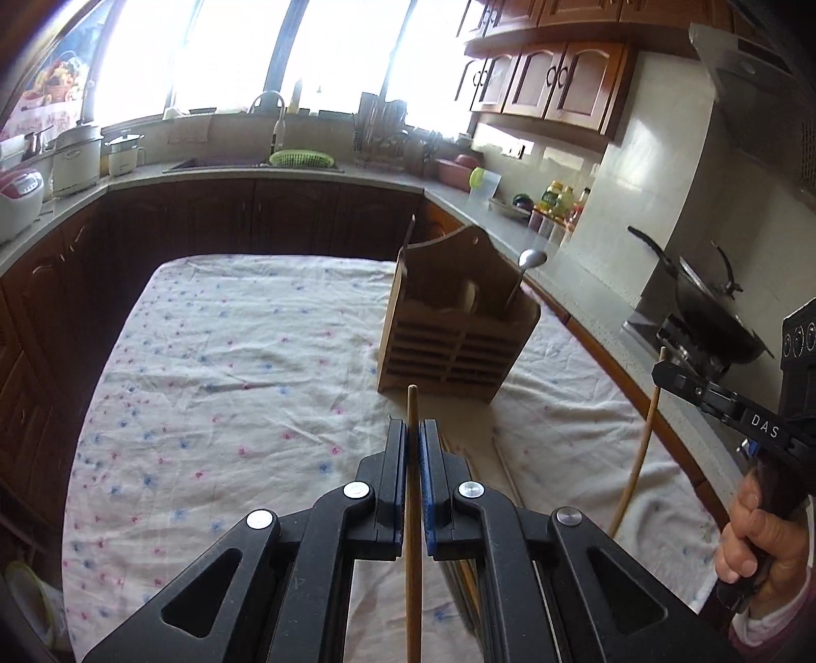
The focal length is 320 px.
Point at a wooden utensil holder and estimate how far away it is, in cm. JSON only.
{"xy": [453, 327], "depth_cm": 29.6}
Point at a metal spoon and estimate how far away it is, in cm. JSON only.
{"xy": [530, 262], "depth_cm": 32.9}
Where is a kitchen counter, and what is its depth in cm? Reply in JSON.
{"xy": [285, 172], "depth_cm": 98.4}
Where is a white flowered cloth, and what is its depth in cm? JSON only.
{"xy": [229, 382], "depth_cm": 28.8}
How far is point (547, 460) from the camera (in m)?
0.319
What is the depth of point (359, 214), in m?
1.211
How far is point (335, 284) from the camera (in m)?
0.490
